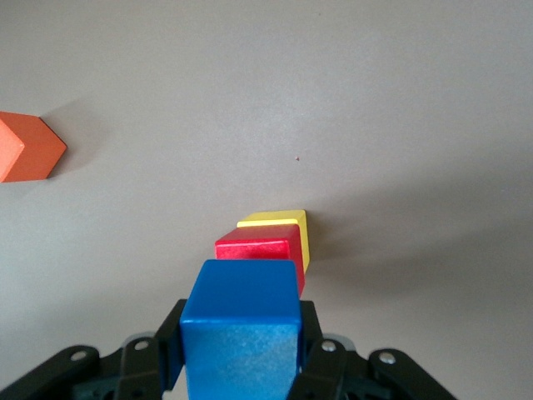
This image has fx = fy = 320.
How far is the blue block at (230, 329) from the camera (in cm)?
12.6
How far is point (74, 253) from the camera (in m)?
0.359
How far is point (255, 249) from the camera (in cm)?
20.0
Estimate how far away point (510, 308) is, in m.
0.263
